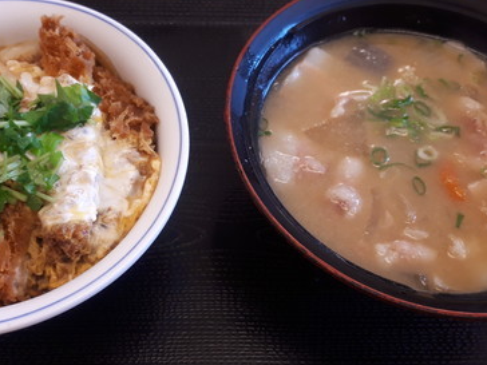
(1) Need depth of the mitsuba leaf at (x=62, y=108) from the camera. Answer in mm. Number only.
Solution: 342
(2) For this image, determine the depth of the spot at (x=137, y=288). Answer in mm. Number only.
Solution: 358
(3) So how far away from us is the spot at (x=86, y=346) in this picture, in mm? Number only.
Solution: 339
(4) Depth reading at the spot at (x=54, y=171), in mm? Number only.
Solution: 331
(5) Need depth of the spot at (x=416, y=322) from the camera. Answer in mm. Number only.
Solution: 348
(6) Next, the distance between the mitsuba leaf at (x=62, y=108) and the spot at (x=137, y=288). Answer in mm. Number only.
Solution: 93
